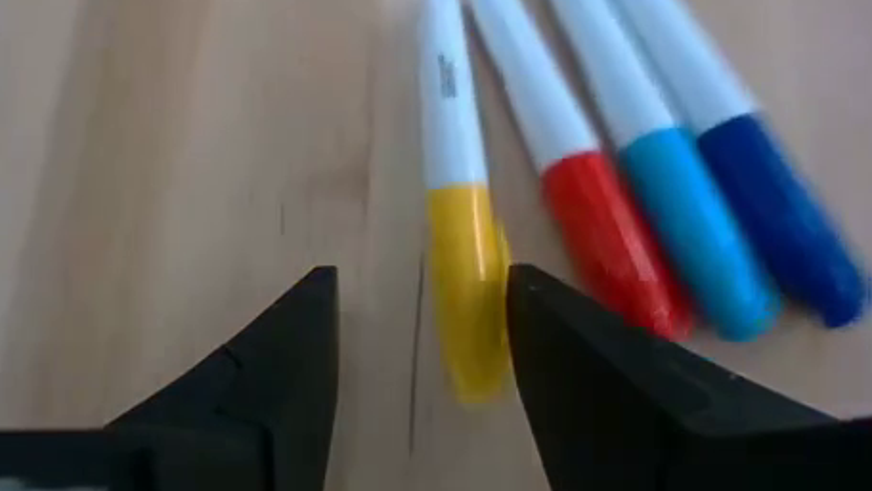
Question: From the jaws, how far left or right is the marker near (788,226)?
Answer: It comes to 60 millimetres to the right.

